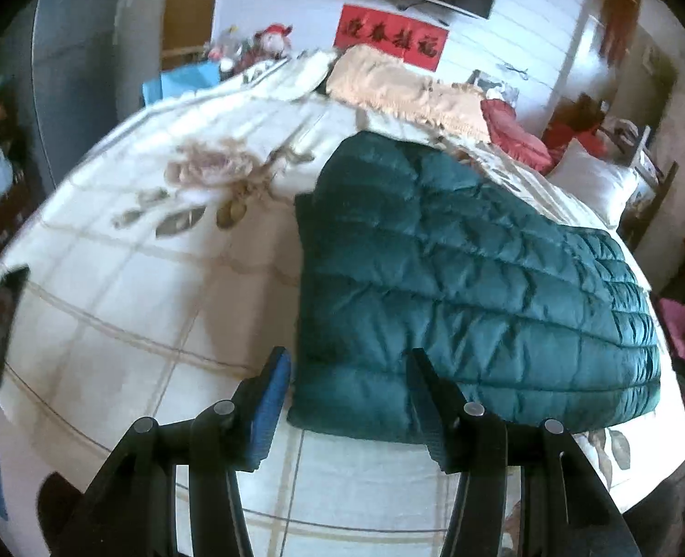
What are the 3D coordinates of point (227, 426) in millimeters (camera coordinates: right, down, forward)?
(-33, 42, 68)

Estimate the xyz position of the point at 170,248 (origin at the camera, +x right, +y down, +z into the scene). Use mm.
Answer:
(-176, -32, 252)

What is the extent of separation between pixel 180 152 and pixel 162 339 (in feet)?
1.15

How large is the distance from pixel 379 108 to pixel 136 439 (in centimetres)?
108.9

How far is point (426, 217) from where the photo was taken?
0.595 ft

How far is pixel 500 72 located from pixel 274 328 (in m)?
1.47

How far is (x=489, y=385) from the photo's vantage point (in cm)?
14.1

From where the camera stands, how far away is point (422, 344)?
14.3cm

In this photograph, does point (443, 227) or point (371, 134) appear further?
point (371, 134)

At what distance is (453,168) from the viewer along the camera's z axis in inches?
9.23

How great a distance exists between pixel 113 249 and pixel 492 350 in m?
0.36

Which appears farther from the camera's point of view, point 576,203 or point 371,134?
point 576,203

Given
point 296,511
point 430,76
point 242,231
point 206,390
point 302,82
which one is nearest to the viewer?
point 296,511

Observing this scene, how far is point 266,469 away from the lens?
0.475 ft

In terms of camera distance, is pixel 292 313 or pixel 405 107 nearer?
pixel 292 313

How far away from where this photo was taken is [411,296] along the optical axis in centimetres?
15.3

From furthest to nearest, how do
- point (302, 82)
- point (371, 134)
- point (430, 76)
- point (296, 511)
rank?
point (430, 76)
point (302, 82)
point (371, 134)
point (296, 511)

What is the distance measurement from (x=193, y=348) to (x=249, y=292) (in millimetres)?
68

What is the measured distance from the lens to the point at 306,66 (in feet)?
2.72

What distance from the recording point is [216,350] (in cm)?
19.4

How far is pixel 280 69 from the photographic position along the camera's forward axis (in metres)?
0.81

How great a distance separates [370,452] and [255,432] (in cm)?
12.7

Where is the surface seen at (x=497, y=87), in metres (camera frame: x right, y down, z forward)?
(0.730, -0.917, 0.973)
